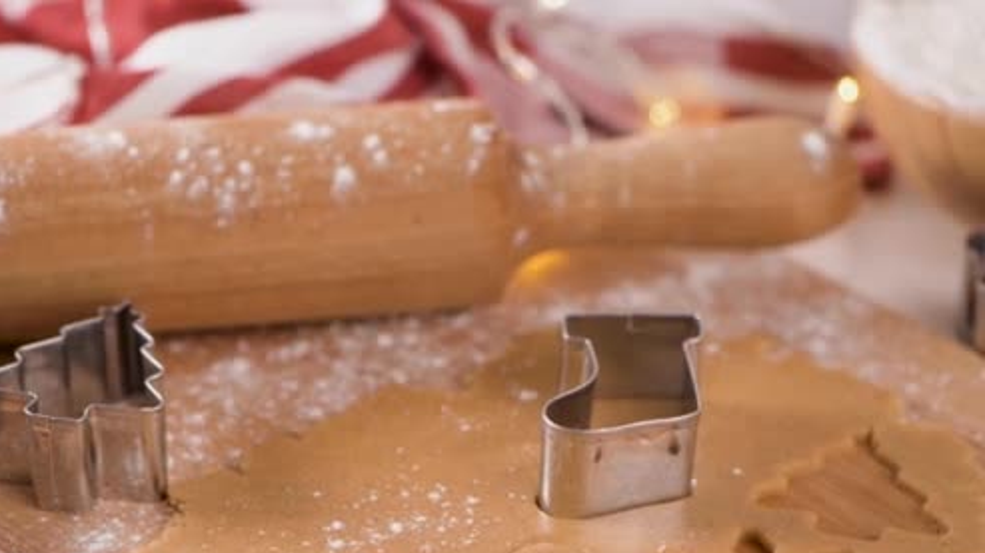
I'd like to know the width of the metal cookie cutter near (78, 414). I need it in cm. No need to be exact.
4 cm
